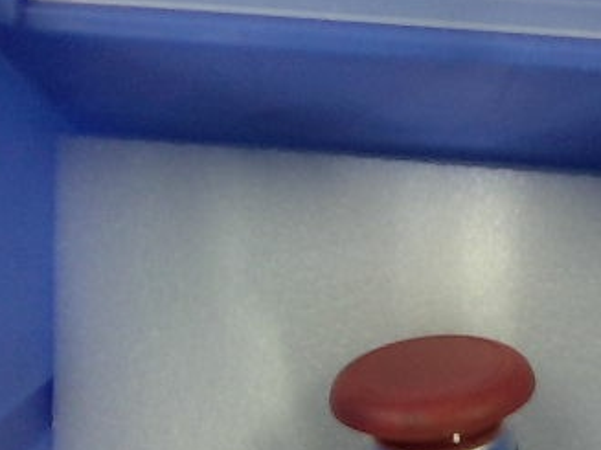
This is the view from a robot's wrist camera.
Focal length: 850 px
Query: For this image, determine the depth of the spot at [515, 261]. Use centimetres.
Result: Somewhere near 18.0 cm.
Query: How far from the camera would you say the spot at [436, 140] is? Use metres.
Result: Somewhere near 0.171 m.
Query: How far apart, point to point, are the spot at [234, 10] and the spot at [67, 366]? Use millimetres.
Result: My estimate is 93 mm.
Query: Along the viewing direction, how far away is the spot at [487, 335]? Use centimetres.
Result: Looks like 18.3 cm.
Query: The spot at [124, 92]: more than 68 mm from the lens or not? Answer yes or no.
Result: Yes
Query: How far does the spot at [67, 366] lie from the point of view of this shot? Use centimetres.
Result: The camera is 19.0 cm from the spot at [67, 366].
